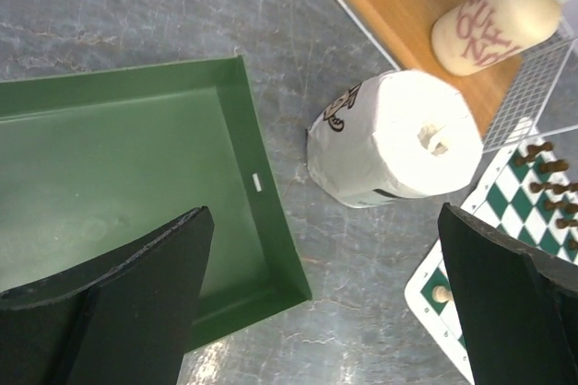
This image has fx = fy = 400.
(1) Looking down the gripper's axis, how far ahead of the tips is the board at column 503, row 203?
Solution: 201 millimeters
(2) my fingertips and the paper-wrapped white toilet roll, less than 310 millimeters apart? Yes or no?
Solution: yes
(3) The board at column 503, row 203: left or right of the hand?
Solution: right
